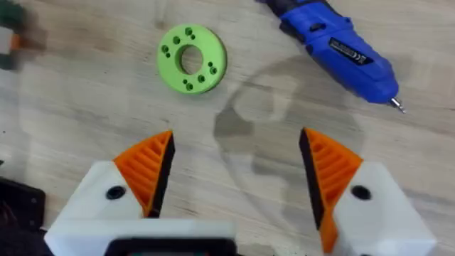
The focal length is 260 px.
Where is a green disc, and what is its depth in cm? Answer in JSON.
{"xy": [188, 35], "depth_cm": 33.2}
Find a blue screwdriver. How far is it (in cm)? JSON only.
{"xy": [313, 23], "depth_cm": 28.6}
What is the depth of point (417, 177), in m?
0.331
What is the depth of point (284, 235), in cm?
37.4
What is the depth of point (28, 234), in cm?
43.4
